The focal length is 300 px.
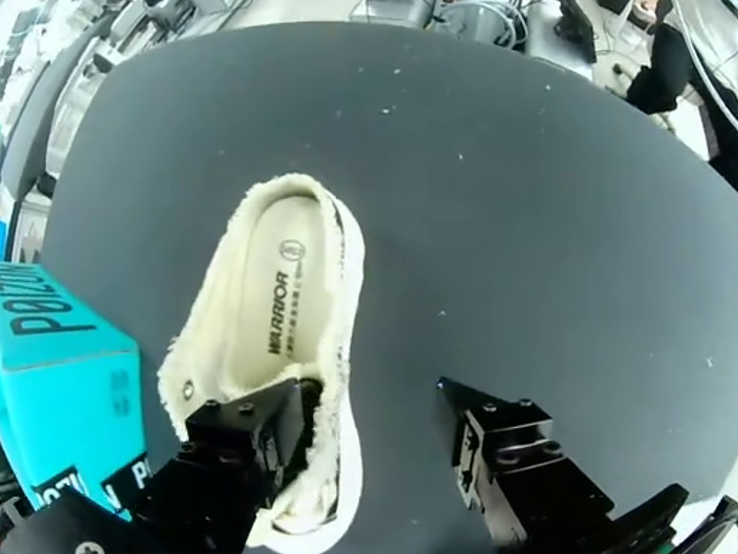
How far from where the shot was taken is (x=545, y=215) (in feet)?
0.579

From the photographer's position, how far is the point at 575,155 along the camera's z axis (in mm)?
174

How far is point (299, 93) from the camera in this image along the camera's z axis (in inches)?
8.33

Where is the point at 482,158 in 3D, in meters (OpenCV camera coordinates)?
(0.078, -0.081, 0.185)

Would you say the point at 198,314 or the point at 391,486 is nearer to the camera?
the point at 198,314

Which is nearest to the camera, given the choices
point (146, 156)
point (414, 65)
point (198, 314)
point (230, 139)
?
point (198, 314)

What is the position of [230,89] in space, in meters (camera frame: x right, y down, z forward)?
(-0.131, -0.178, 0.225)

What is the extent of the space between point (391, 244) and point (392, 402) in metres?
0.104

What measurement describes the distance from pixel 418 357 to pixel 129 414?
279mm

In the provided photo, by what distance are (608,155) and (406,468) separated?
11.14 inches

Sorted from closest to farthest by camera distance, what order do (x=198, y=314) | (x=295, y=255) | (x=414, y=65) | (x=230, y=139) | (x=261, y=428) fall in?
(x=261, y=428), (x=198, y=314), (x=295, y=255), (x=414, y=65), (x=230, y=139)

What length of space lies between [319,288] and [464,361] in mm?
101

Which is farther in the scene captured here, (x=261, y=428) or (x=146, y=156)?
(x=146, y=156)

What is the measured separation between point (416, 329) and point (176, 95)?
1.128 feet

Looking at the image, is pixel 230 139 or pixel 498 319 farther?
pixel 230 139

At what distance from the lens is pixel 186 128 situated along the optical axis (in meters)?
0.231

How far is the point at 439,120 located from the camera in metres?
0.192

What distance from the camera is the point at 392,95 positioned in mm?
199

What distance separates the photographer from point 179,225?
223mm

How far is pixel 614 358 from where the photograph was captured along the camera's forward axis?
16.1 cm

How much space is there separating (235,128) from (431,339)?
231mm

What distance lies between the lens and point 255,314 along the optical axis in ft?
0.557

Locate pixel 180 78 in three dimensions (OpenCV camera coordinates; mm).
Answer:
(-218, -231, 243)
